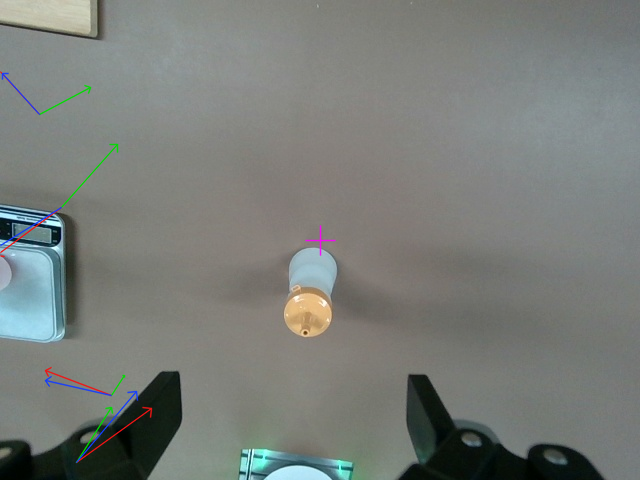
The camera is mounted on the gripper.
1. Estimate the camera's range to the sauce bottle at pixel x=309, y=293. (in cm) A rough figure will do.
roughly 27cm
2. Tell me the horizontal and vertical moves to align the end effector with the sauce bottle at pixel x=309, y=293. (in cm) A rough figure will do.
right 0cm and up 1cm
